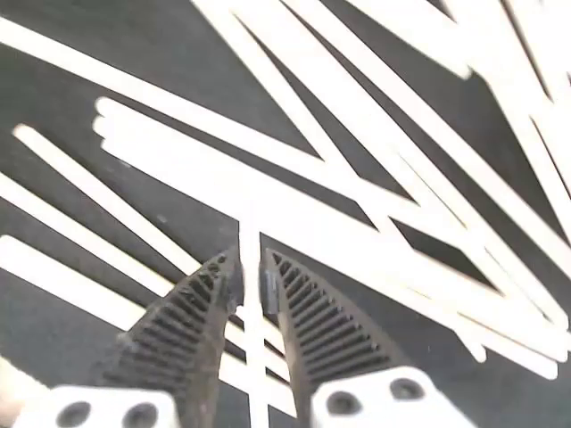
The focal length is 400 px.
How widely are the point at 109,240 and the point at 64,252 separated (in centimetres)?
1.7

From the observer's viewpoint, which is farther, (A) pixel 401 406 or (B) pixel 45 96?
(B) pixel 45 96

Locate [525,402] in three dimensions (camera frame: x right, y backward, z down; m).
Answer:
(0.119, -0.196, 0.094)

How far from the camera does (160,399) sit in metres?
0.073

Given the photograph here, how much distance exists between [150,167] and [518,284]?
150mm

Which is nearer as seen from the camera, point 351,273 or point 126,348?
point 126,348

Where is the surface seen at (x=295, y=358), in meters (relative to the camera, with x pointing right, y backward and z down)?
(0.004, -0.091, 0.033)

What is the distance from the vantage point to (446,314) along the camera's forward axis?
0.169 meters

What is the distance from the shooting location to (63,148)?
0.134 meters

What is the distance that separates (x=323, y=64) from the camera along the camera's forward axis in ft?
0.415

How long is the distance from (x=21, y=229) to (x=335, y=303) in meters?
0.115

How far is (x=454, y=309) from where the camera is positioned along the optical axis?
0.168 metres

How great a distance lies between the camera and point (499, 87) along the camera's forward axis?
13.1 centimetres

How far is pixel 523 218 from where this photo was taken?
15.1 cm

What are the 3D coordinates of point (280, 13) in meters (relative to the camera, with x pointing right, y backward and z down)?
(0.000, -0.120, -0.058)

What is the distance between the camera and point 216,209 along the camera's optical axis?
0.476ft

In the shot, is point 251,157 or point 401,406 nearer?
point 401,406

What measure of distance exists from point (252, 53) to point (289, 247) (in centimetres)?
7.0

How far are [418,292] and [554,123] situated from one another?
77 millimetres

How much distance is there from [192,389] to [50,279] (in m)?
0.099

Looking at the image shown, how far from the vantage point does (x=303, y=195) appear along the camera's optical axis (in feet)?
0.473
